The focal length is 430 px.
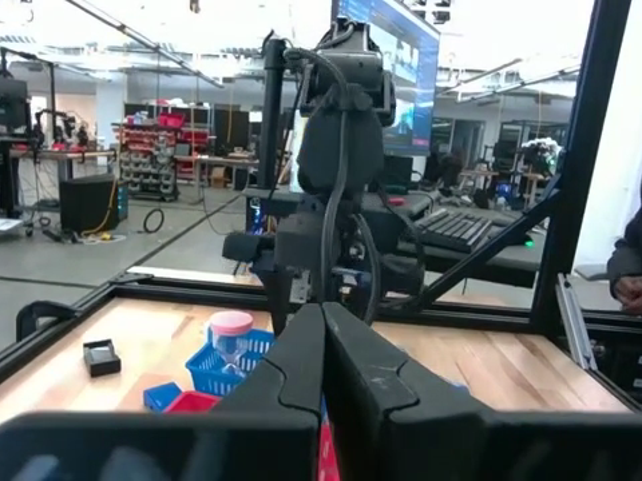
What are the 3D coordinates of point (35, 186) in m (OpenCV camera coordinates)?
(-3.129, -0.596, 4.456)

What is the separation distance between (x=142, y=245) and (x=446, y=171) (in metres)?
3.225

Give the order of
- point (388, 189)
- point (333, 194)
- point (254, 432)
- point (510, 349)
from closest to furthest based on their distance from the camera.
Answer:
point (254, 432) → point (333, 194) → point (510, 349) → point (388, 189)

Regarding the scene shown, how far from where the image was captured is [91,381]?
1.542 ft

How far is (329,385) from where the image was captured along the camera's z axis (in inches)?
3.47

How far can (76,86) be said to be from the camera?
4.684 metres

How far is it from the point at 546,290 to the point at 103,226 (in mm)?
4458

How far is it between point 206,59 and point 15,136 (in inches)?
85.09

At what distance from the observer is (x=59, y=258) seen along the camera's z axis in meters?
3.446

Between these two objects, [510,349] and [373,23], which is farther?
[373,23]

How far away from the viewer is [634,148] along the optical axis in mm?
3621

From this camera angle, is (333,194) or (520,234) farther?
(520,234)

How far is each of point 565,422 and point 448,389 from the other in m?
0.030

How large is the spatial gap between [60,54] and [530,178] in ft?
17.348

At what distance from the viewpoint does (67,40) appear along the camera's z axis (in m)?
4.514

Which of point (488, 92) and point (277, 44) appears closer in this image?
point (277, 44)

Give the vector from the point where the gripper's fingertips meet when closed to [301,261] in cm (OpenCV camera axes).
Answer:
(-1.6, -0.4, 23.5)

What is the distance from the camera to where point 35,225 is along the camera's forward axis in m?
4.200

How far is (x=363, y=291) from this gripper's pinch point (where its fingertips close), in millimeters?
259

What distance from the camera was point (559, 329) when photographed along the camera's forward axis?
71.8 centimetres

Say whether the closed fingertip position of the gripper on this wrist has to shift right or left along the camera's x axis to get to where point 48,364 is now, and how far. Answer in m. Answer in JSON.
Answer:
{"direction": "left", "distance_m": 0.330}

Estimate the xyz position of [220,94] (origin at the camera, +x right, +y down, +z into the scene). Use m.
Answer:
(-1.167, -1.682, 4.892)

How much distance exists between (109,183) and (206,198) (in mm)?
1359

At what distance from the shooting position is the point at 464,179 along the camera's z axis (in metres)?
4.778

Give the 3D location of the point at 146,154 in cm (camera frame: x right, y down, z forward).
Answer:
(-206.3, -101.9, 494.1)

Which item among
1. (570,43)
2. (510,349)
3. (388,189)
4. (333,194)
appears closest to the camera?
(333,194)

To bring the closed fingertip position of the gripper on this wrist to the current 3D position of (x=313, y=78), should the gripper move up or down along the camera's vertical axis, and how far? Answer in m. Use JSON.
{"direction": "up", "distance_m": 0.163}
